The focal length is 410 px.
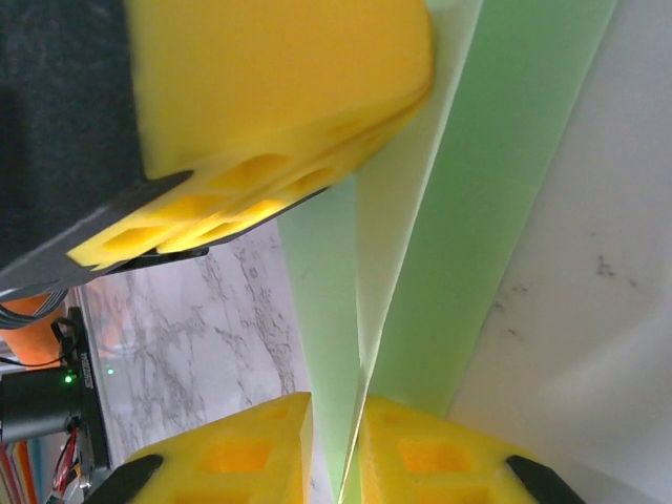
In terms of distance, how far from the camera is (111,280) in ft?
1.094

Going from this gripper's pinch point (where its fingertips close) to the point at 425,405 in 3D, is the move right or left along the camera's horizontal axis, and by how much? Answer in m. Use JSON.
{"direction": "right", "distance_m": 0.019}

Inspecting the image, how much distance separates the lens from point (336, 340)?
114 millimetres

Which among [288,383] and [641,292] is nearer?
[641,292]

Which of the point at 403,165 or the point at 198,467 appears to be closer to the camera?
the point at 198,467

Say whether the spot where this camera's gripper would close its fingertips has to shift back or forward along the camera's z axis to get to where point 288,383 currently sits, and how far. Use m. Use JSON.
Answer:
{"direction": "forward", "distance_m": 0.040}

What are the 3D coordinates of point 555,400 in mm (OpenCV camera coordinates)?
(37, 25, 69)

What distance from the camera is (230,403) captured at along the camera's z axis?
0.165 metres

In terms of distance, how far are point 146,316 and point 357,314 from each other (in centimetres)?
19.6

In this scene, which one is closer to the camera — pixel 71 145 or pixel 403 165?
pixel 71 145

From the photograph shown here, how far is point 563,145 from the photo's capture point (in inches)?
2.71

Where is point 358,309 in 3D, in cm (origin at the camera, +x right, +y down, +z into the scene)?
(0.6, 1.4, 10.7)

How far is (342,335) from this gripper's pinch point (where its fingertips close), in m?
0.024

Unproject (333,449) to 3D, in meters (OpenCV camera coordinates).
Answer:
(-0.001, 0.054, 0.115)

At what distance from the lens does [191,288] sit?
19.8 cm

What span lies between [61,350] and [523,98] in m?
0.510

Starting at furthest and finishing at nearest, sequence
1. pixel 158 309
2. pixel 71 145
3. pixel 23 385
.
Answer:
pixel 23 385 → pixel 158 309 → pixel 71 145

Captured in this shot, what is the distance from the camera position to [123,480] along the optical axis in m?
0.058

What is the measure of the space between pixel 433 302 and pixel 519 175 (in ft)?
0.100

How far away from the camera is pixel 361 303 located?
0.345 feet

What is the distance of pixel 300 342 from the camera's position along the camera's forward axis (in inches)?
5.01

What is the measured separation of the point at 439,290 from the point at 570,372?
0.092ft

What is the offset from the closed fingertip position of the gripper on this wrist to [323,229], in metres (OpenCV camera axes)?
(-0.004, -0.043, 0.024)

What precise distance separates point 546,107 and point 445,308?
0.042 meters

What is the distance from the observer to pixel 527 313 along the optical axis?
7.3 centimetres

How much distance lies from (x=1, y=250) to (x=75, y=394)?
415mm

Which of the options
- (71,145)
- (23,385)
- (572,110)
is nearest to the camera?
(71,145)
